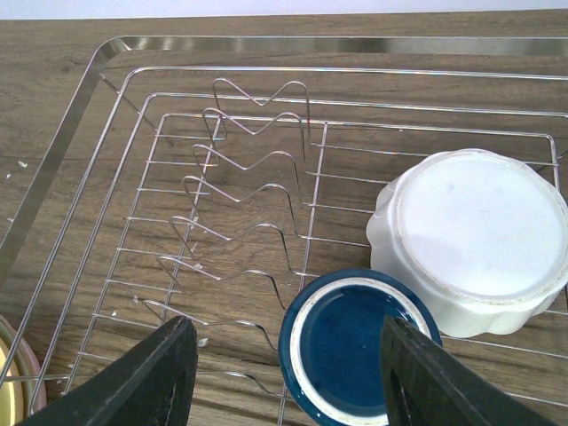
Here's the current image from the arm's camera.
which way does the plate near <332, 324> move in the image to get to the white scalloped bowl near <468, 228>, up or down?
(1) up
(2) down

(1)

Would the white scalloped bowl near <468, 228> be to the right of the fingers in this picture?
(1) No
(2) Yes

(2)

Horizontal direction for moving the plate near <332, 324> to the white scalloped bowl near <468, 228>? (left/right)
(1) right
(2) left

(1)

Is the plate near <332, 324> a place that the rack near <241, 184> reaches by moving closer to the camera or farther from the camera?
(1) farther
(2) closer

(2)

